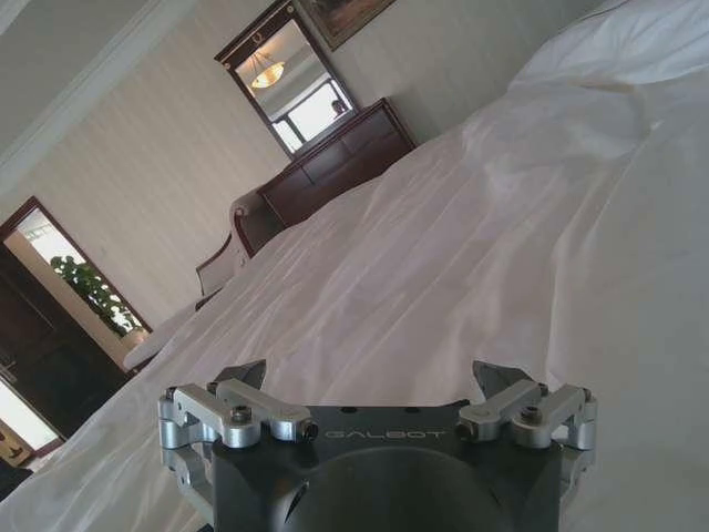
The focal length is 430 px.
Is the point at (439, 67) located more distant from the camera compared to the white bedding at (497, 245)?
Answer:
yes
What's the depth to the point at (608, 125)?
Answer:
Depth: 51.8 cm.
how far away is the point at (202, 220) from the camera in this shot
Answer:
It's roughly 393.2 cm from the lens.
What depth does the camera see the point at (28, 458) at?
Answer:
414.4 cm or so.
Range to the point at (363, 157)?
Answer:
Close to 304.5 cm.
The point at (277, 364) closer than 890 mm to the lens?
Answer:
yes
